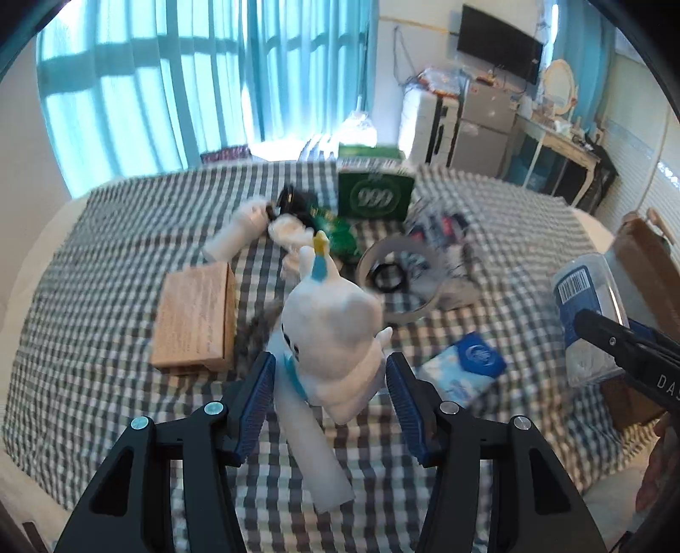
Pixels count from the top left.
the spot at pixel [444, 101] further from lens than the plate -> not in view
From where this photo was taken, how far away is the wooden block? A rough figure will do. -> 8 inches
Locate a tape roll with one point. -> [400, 281]
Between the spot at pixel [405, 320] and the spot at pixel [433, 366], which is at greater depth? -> the spot at pixel [405, 320]
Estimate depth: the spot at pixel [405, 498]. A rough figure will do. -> 6 inches
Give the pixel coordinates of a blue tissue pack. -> [461, 368]
